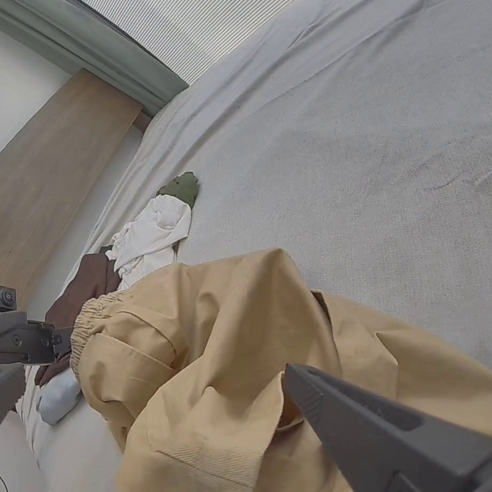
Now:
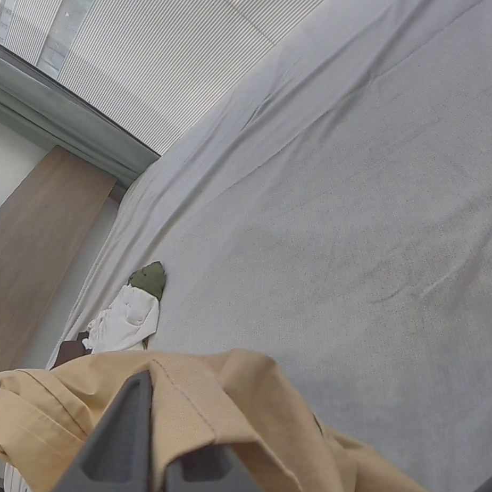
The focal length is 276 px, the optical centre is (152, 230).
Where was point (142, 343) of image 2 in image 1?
[172, 246]
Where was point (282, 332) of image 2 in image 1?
[332, 222]
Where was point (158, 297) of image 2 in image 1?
[190, 204]
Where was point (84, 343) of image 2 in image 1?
[107, 254]
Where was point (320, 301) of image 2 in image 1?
[373, 192]
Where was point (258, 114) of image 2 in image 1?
[303, 37]
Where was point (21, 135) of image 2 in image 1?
[45, 57]
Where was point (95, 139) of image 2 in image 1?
[123, 62]
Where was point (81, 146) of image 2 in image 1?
[108, 69]
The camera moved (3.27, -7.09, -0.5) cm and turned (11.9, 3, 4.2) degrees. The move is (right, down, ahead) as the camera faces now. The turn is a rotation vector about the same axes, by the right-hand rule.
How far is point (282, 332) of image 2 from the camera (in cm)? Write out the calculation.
Same point in image 1: (332, 222)
Lens distortion: too large to triangulate
Depth by eye: about 24.8 cm
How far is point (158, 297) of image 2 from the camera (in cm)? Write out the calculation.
Same point in image 1: (190, 204)
Lens distortion: small
With the camera's turn undone = (190, 204) rotated by (-11.9, -3, -4.2) degrees = (175, 259)
Shift in y = 259 - 297 = -38 px
Pixels from centre = 259 - 230 = 29 px
Depth = (focal length * move down - pixels from centre * move ahead) / shift = (276 * (-7.09) - 29 * (-0.5)) / (-38) = (-1956.84 - (-14.5)) / (-38) = -1942.34 / (-38) = 51.1 cm
